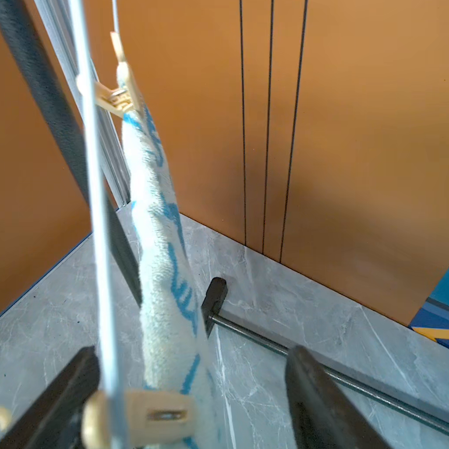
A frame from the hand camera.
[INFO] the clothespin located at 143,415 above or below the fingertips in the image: Below.
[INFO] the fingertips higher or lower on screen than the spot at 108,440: Higher.
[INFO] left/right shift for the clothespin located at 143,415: Left by 14 millimeters.
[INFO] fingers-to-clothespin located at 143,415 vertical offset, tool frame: Down by 3 millimeters.
